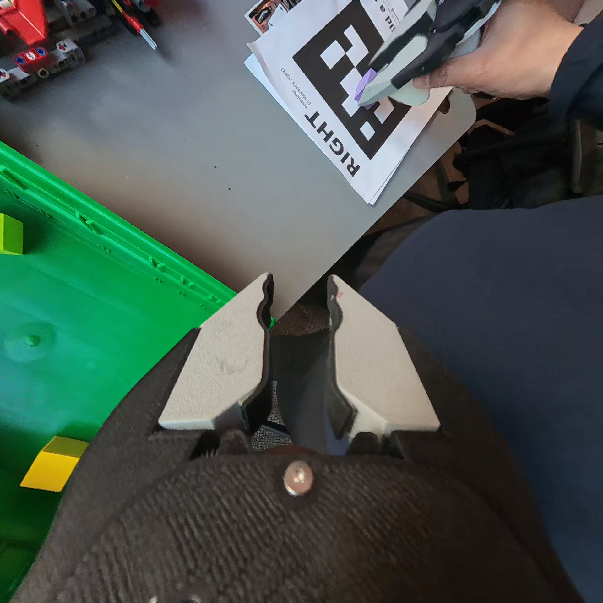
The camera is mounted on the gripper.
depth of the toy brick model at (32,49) 19.0 cm.
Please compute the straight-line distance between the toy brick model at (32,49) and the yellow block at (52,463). 31.0 cm.
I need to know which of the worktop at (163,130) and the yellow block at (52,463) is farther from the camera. The worktop.
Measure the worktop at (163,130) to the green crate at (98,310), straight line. 17.9 cm.
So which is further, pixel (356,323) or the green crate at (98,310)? The green crate at (98,310).
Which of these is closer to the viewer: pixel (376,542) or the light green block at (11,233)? Pixel (376,542).
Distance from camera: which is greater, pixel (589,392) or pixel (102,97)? Pixel (102,97).
